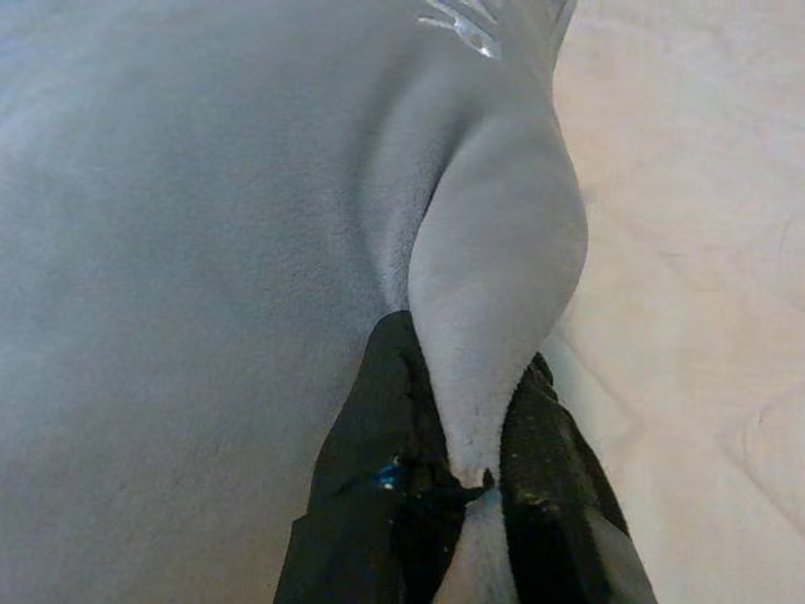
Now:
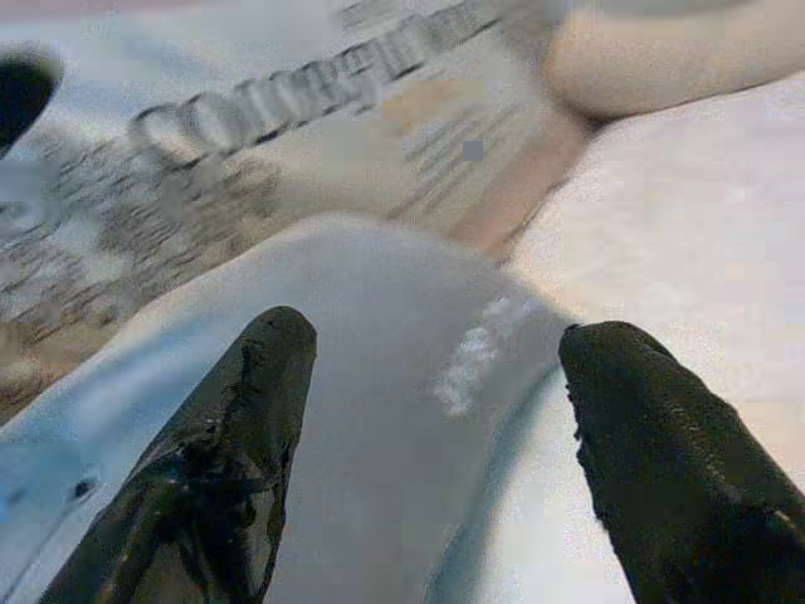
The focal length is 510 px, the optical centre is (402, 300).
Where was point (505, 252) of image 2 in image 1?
hidden
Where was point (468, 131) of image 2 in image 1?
out of view
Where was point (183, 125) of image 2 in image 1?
out of view
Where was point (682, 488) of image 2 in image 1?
on the gripper
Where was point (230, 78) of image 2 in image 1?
out of view
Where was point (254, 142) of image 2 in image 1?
out of view
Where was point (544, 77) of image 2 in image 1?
out of view
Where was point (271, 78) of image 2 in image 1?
out of view
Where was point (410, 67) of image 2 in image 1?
out of view
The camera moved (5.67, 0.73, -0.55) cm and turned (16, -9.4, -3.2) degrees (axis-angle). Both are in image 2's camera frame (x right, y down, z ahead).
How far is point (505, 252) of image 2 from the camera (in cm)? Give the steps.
Match in image 1: hidden, so can't triangulate
Estimated depth ≈ 60.9 cm
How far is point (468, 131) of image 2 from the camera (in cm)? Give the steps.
Match in image 1: out of view, so can't triangulate
Estimated depth ≈ 67.7 cm
